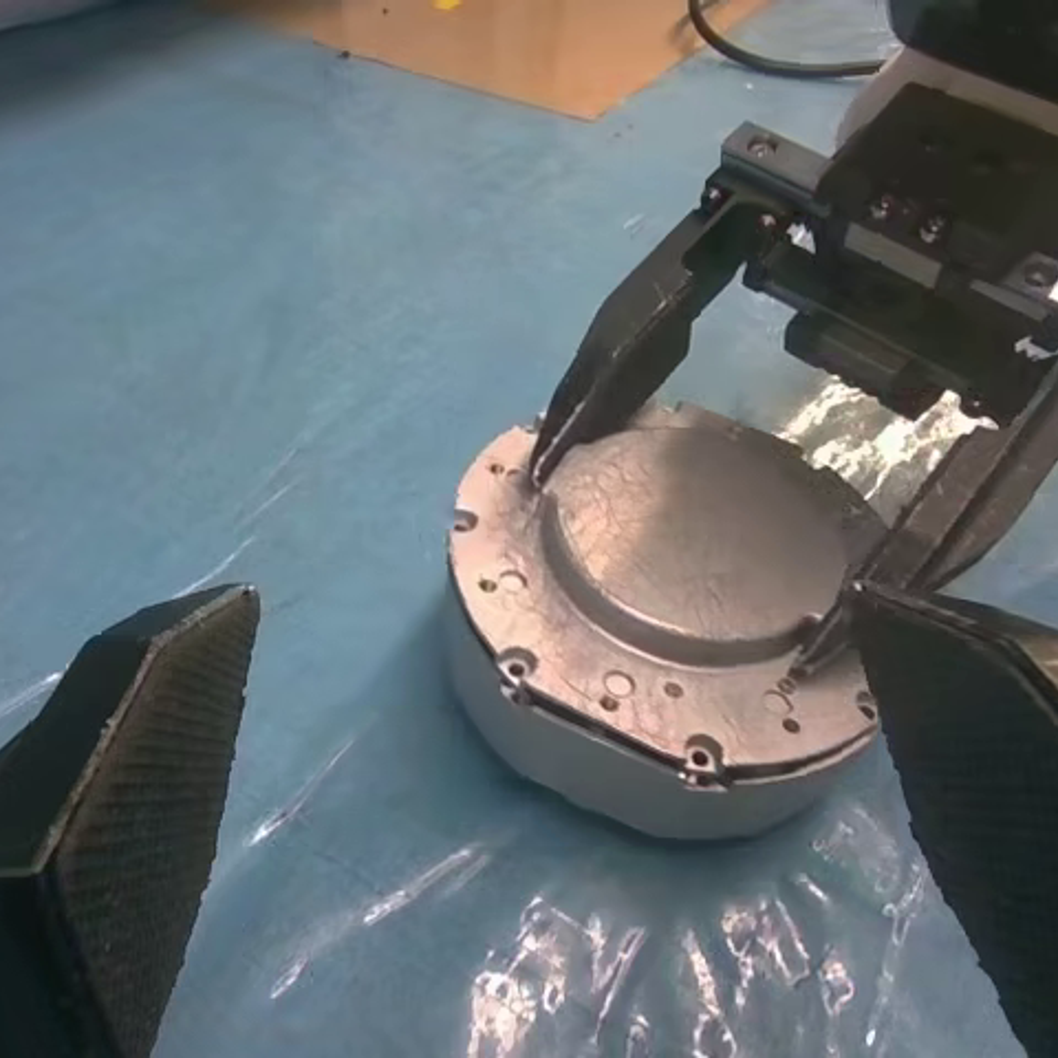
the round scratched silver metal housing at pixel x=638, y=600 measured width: 2.6 inches
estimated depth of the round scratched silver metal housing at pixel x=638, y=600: 6.2 inches
